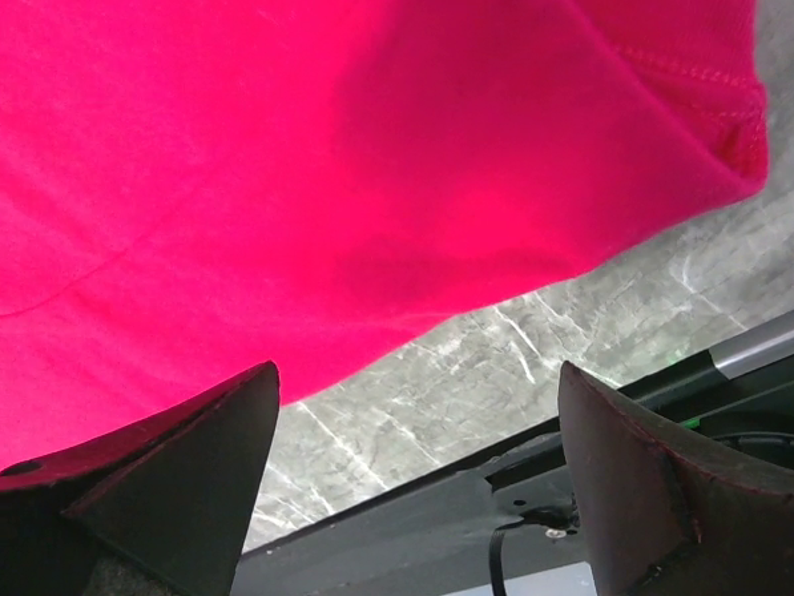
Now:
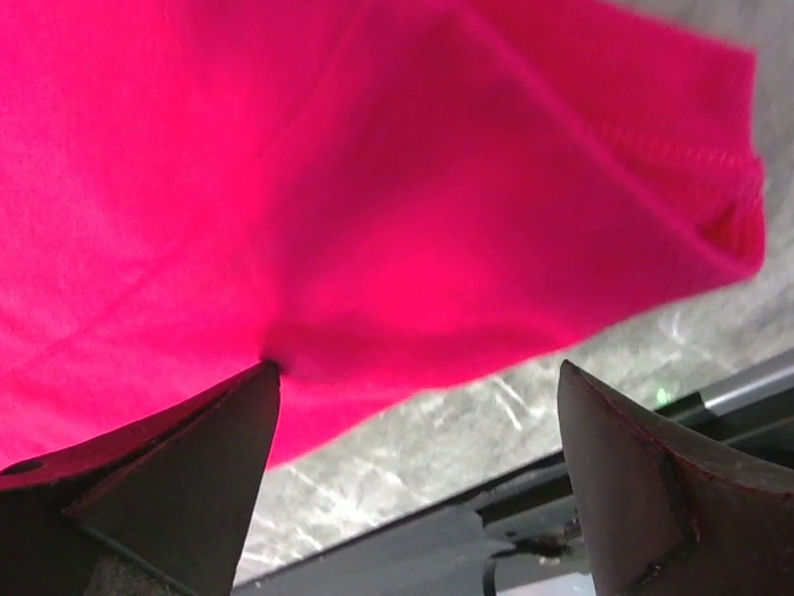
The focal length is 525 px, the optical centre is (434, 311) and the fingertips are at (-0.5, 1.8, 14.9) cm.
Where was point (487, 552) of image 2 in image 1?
[495, 526]
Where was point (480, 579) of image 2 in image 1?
[487, 556]
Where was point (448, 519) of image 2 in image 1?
[459, 486]
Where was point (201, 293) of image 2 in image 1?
[246, 206]
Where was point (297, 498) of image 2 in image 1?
[314, 450]
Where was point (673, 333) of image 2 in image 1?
[683, 280]
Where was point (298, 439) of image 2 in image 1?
[322, 373]
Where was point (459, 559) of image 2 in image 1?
[467, 535]
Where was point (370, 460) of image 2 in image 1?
[387, 410]
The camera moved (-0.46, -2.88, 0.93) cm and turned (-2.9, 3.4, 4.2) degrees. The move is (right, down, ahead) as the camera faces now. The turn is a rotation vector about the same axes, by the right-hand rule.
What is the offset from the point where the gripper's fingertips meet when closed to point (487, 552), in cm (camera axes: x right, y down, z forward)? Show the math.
Same point in image 1: (495, 526)
Lens distortion: small
Without the rotation = (495, 526) rotated by (2.9, -3.4, -4.2) degrees = (477, 491)
Shift in y = 491 − 552 = -61 px
Pixels from centre = 491 − 311 = 180 px
Depth = (focal length × move down − pixels from centre × move ahead) ÷ shift = (525 × (-2.88) − 180 × 0.93) ÷ (-61) = (-1512 − 167.4) ÷ (-61) = -1679.4 ÷ (-61) = 27.5 cm
Right of the camera = (x − centre x) × depth ÷ focal length = (487 − 434) × 27.5 ÷ 525 = 2.8 cm
Down from the camera = (y − centre y) × depth ÷ focal length = (552 − 311) × 27.5 ÷ 525 = 12.6 cm
Offset = (right, down, depth) − fingertips = (2.8, 12.6, 27.5) − (-0.5, 1.8, 14.9) = (3.3, 10.8, 12.6) cm
Would the fingertips close on that exact spot? no
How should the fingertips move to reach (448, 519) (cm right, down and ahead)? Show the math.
Same point in image 1: (459, 486)
Lens distortion: small
Without the rotation = (459, 486) rotated by (2.9, -3.4, -4.2) degrees = (439, 456)
Shift in y = 456 − 519 = -63 px
Pixels from centre = 456 − 311 = 145 px
Depth = (focal length × move down − pixels from centre × move ahead) ÷ shift = (525 × (-2.88) − 145 × 0.93) ÷ (-63) = (-1512 − 134.85) ÷ (-63) = -1646.85 ÷ (-63) = 26.1 cm
Right of the camera = (x − centre x) × depth ÷ focal length = (448 − 434) × 26.1 ÷ 525 = 0.7 cm
Down from the camera = (y − centre y) × depth ÷ focal length = (519 − 311) × 26.1 ÷ 525 = 10.3 cm
Offset = (right, down, depth) − fingertips = (0.7, 10.3, 26.1) − (-0.5, 1.8, 14.9) = (1.2, 8.5, 11.2) cm
Would the fingertips close on that exact spot? no
